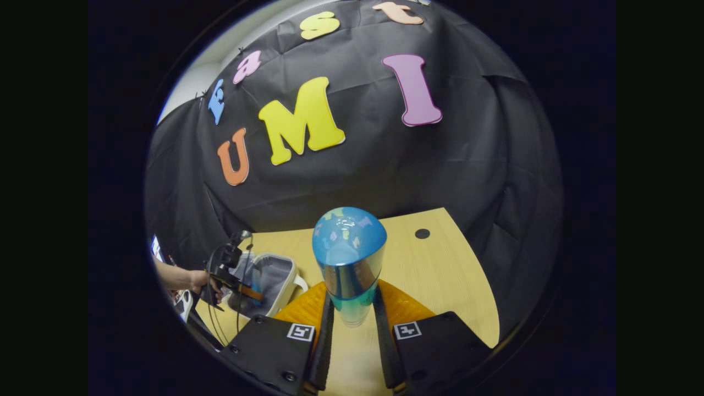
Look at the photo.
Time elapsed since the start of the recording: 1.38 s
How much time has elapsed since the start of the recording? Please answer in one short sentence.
The time elapsed since the start of the recording is 1.38 s.
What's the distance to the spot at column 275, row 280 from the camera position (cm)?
roughly 55.0 centimetres
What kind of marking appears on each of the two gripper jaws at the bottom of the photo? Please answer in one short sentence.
Each jaw bears a square black-and-white fiducial marker.
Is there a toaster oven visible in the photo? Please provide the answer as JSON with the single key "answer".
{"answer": "no"}
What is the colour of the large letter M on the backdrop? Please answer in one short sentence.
The large letter M is yellow.
